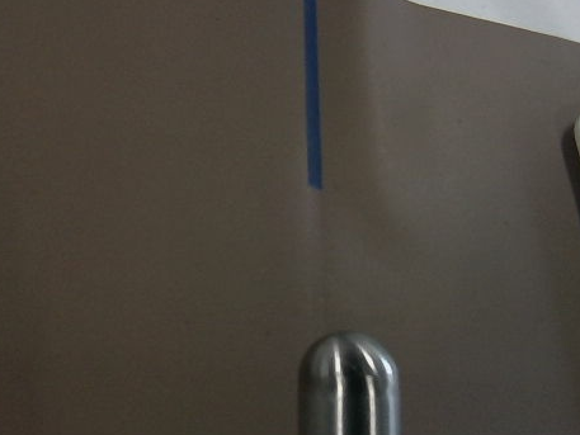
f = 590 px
Input: Please report the distance between the lens and the spot at 547,293. Give it in millimeters.
Output: 410 mm.
Input: Is the separation between the spot at 541,302 and the camera under 550 mm?
Output: Yes.
Input: Along the viewing direction, how far away is the spot at 489,376 in millimeters?
Output: 370 mm.
Input: The spot at 532,285 is how far from the camera in millimeters?
Output: 409 mm.
Input: What's the range from the camera to the spot at 72,123 in millimeters?
Output: 367 mm.
